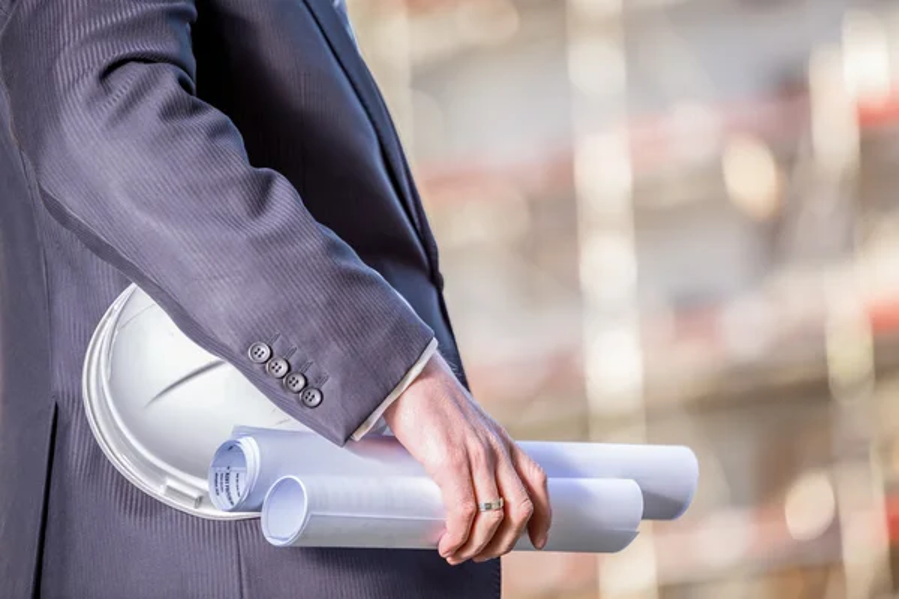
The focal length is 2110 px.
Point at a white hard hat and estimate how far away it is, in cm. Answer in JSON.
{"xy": [167, 405], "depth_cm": 188.9}
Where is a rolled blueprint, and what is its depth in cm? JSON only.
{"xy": [388, 455], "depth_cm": 178.9}
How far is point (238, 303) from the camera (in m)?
1.767
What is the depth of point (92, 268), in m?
1.955
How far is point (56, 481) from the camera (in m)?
1.949
